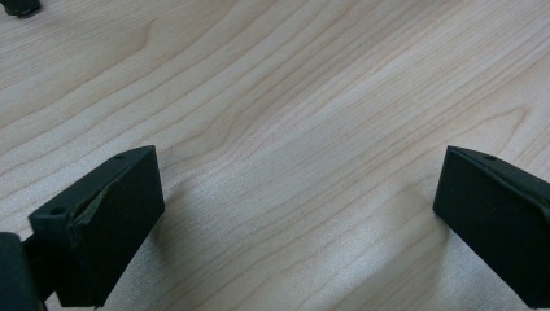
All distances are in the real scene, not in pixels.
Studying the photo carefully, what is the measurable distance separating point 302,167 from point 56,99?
12.0cm

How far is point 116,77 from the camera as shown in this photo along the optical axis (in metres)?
0.138

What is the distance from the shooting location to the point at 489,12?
16.5 cm

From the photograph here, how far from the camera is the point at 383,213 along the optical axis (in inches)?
4.71

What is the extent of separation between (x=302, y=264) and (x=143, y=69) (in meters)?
0.119

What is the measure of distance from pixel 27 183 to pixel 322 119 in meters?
0.131

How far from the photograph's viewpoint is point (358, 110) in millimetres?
137

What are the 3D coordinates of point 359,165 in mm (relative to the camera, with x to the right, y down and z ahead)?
(38, 4, 127)

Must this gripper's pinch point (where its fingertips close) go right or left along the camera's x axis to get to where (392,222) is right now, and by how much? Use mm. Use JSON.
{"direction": "right", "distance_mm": 40}

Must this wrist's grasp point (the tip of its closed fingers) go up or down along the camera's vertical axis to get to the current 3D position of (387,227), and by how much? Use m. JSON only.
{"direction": "down", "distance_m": 0.028}

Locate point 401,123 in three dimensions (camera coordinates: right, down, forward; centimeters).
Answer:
(6.1, -1.5, 13.5)

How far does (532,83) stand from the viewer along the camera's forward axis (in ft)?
0.479

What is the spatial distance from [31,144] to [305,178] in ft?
0.400

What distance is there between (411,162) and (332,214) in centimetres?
4.5

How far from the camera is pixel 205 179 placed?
0.122 m

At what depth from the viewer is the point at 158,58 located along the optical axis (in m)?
0.143

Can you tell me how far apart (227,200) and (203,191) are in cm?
1.1

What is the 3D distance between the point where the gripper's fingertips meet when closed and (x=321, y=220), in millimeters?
28

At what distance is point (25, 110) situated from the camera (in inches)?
5.10

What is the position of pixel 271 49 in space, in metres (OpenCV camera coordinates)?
(-0.002, -0.056, 0.149)

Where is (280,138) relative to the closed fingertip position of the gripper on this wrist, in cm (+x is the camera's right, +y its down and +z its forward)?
(-0.7, -1.0, 1.9)

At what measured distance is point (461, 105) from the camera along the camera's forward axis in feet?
0.459
